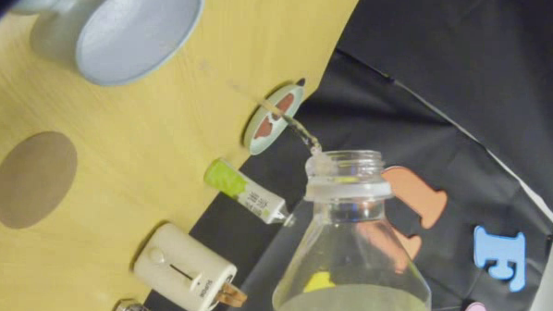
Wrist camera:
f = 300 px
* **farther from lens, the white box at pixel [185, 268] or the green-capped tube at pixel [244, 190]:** green-capped tube
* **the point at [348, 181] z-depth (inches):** 4.1
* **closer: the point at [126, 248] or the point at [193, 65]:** point at [193, 65]
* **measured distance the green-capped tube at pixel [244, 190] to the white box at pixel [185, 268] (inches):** 8.7
